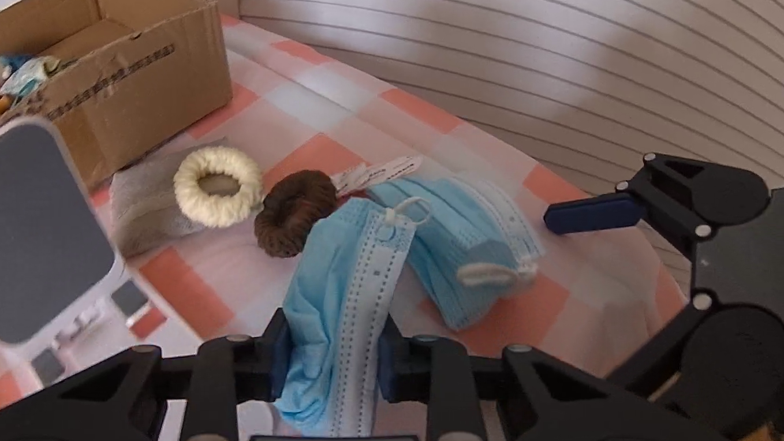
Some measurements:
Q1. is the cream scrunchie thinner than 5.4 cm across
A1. yes

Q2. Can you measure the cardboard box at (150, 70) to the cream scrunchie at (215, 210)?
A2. The distance from the cardboard box at (150, 70) to the cream scrunchie at (215, 210) is 9.5 cm.

